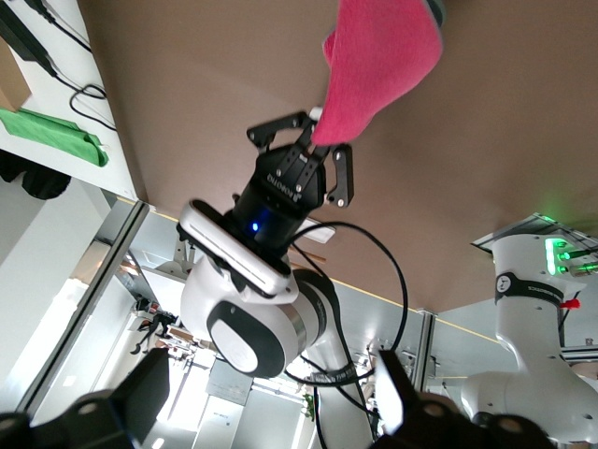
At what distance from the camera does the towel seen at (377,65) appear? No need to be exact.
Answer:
About 38 cm from the camera.
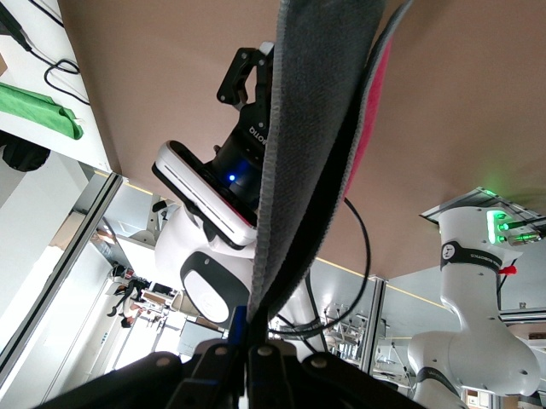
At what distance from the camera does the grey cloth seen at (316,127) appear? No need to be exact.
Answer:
About 16 cm from the camera.
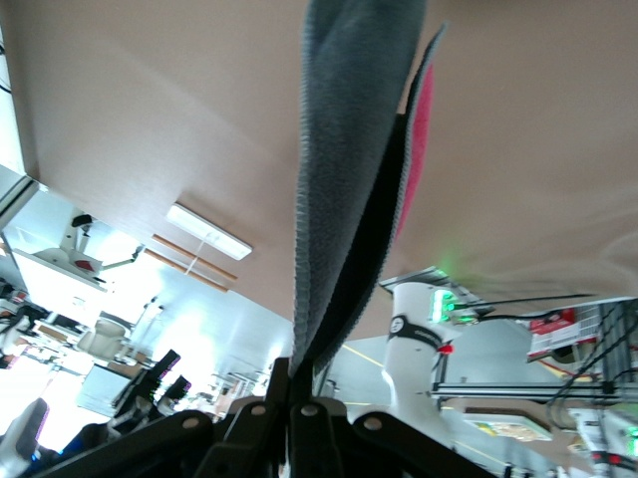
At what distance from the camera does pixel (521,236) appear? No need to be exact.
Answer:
About 70 cm from the camera.
